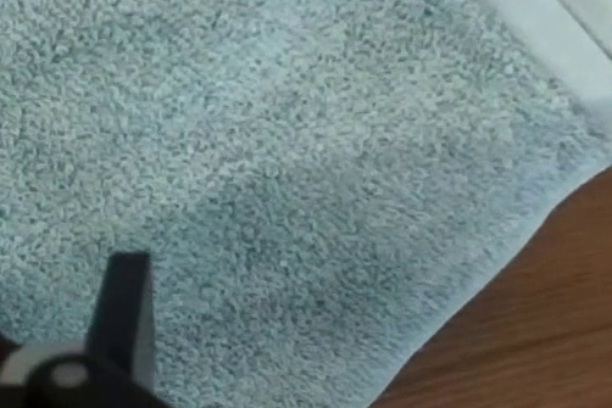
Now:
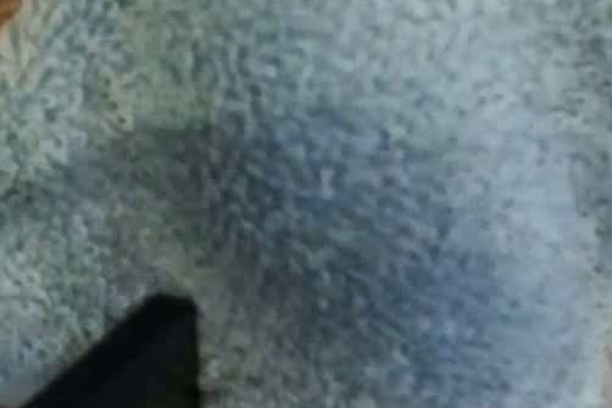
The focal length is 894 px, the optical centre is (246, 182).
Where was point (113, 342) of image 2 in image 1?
on the gripper
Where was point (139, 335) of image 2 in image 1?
on the gripper
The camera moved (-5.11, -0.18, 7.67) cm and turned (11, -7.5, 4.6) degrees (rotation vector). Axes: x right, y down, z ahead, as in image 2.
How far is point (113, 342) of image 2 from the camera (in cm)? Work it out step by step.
Match in image 1: it moves with the camera, so can't triangulate
Depth by eye ≈ 12.7 cm
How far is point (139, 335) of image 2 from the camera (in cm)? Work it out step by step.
Match in image 1: it moves with the camera, so can't triangulate
Depth by eye ≈ 13.1 cm
